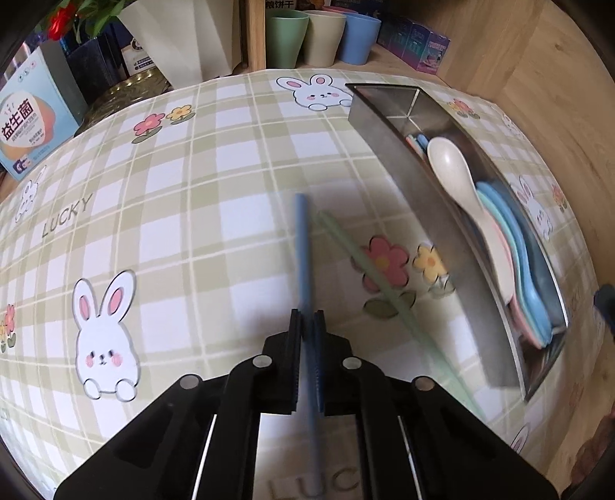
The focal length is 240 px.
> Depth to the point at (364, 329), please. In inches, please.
5.2in, roughly.
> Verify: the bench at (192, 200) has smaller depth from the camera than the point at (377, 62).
Yes
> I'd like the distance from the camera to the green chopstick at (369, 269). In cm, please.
The camera is 14.7cm from the green chopstick at (369, 269).
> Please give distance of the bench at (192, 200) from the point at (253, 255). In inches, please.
~2.6in
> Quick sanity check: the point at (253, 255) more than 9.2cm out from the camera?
Yes
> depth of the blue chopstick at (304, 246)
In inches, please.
Looks like 5.9in.
